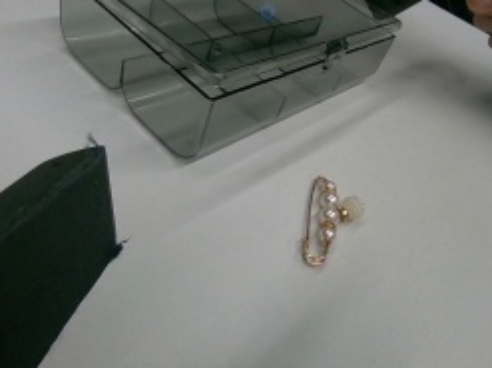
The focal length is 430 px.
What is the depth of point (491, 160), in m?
0.318
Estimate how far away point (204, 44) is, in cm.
25.8
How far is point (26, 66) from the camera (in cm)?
22.9
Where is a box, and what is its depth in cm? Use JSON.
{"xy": [228, 38], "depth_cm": 27.1}
